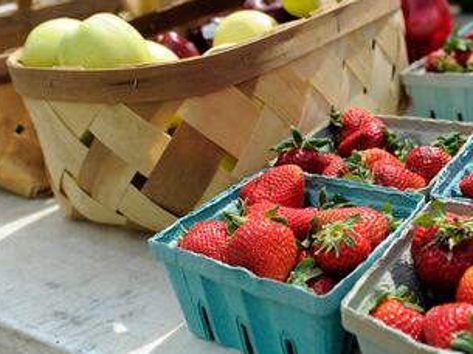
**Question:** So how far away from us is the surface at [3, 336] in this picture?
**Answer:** 0.670 meters.

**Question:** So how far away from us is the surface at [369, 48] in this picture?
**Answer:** 0.874 meters.

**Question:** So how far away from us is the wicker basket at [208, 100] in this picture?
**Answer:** 0.690 meters.

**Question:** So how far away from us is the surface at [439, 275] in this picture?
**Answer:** 0.568 meters.

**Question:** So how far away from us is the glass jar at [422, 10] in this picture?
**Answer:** 1.025 meters.

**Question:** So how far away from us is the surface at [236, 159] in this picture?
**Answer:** 0.720 meters.

